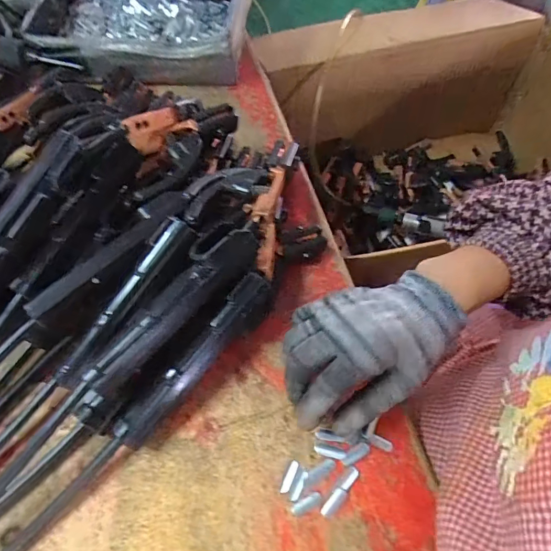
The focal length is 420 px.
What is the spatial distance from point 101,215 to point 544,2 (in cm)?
123.6

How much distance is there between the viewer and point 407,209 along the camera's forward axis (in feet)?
2.51

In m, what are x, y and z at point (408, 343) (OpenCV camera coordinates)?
(0.087, 0.044, 0.273)

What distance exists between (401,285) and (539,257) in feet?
0.34

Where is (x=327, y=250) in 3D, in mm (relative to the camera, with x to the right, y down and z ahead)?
(49, -23, 392)

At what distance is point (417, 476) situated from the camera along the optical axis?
0.30m

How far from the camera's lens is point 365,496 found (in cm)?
29.8

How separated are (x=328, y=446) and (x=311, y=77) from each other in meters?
0.56

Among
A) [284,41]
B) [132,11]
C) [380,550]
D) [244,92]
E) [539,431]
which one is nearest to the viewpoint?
[539,431]

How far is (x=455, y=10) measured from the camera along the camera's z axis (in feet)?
2.50

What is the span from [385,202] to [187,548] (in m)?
0.64

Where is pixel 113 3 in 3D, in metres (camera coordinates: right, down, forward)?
(-0.224, -0.376, 0.575)

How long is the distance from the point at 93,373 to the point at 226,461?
0.12 metres

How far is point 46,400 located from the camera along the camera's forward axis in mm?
335

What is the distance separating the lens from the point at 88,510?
0.30 m

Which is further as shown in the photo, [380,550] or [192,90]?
[192,90]

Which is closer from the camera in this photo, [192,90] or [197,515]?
[197,515]

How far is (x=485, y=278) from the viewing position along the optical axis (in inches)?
11.83

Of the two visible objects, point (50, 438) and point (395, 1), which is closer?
point (50, 438)

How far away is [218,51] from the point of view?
468 millimetres

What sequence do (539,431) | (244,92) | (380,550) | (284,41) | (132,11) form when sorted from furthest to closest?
1. (284,41)
2. (132,11)
3. (244,92)
4. (380,550)
5. (539,431)

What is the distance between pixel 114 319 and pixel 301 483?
0.19 metres

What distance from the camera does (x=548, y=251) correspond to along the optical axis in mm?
307
